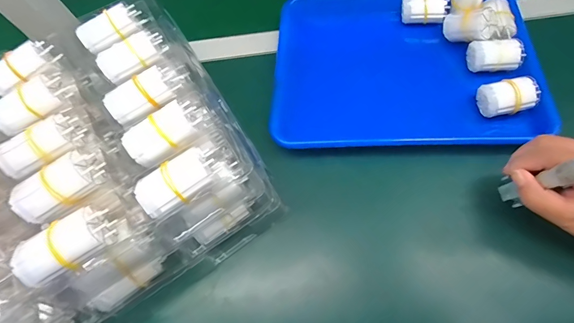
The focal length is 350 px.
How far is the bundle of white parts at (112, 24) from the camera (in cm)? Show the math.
Opposite edges: (83, 44), (140, 11)
True size ≈ 7.2 cm
Apparent size = sqrt((140 - 83)^2 + (44 - 11)^2) = 66 px
Depth = focal length * true size / apparent size = 350 * 7.2 / 66 = 38.2 cm
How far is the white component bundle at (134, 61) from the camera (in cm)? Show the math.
Opposite edges: (102, 73), (161, 39)
True size ≈ 7.1 cm
Apparent size = sqrt((161 - 102)^2 + (73 - 39)^2) = 68 px
Depth = focal length * true size / apparent size = 350 * 7.1 / 68 = 36.5 cm
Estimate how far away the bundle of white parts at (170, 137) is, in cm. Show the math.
Opposite edges: (129, 156), (204, 108)
True size ≈ 8.1 cm
Apparent size = sqrt((204 - 129)^2 + (156 - 108)^2) = 89 px
Depth = focal length * true size / apparent size = 350 * 8.1 / 89 = 31.9 cm
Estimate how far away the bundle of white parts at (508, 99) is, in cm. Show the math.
Opposite edges: (475, 102), (540, 91)
True size ≈ 7.7 cm
Apparent size = sqrt((540 - 475)^2 + (102 - 91)^2) = 66 px
Depth = focal length * true size / apparent size = 350 * 7.7 / 66 = 40.8 cm
